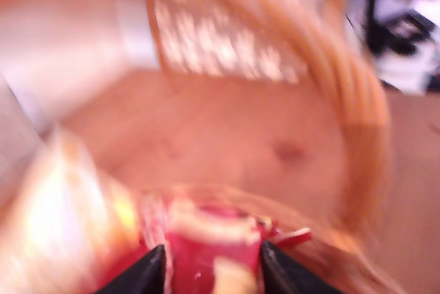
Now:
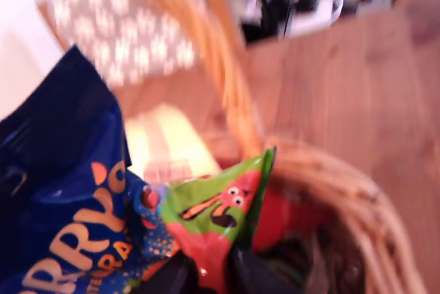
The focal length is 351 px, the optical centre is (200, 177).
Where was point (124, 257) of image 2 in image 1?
out of view
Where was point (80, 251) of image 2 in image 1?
out of view
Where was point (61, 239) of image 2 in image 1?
out of view
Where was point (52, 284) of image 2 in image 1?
out of view
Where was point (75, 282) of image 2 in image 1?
out of view
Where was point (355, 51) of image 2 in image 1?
out of view
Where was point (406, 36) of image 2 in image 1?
out of view
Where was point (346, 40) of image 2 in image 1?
out of view
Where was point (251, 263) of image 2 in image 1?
on the gripper
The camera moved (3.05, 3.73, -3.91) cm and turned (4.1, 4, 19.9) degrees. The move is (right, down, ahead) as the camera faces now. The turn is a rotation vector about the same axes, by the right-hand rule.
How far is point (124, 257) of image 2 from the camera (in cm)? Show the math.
Match in image 1: out of view, so can't triangulate
Estimated depth ≈ 12.4 cm
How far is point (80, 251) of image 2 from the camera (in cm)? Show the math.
Match in image 1: out of view, so can't triangulate
Estimated depth ≈ 11.9 cm
